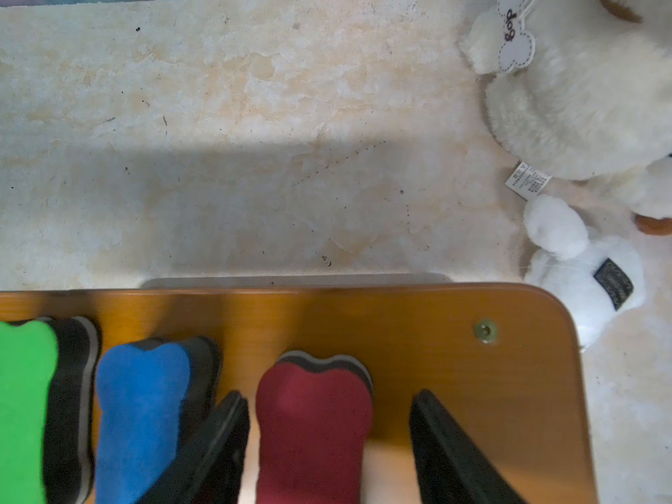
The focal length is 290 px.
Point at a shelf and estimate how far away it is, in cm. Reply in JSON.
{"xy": [456, 347], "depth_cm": 10.8}
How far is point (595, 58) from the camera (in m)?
0.171
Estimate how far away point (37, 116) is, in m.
0.332
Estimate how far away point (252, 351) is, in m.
0.119
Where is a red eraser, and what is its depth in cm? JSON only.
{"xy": [314, 419], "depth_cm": 8.9}
